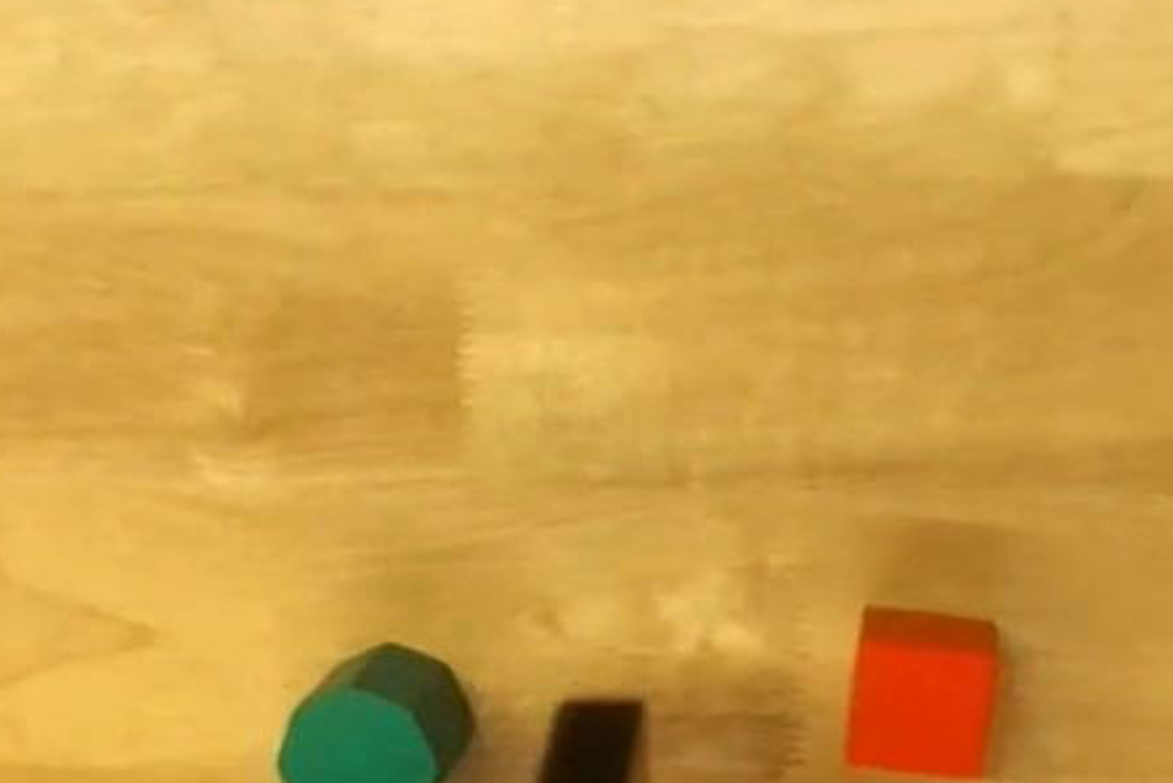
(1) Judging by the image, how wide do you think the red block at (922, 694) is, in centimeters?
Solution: The red block at (922, 694) is roughly 3.4cm across.
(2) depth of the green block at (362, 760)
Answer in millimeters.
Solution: Looking through the camera, the green block at (362, 760) is about 466mm away.
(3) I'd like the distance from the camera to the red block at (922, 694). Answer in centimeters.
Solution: The red block at (922, 694) lies at roughly 45.8cm from the camera.
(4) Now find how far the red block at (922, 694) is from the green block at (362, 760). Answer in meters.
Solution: Going straight from the green block at (362, 760) to the red block at (922, 694) covers 0.135m.
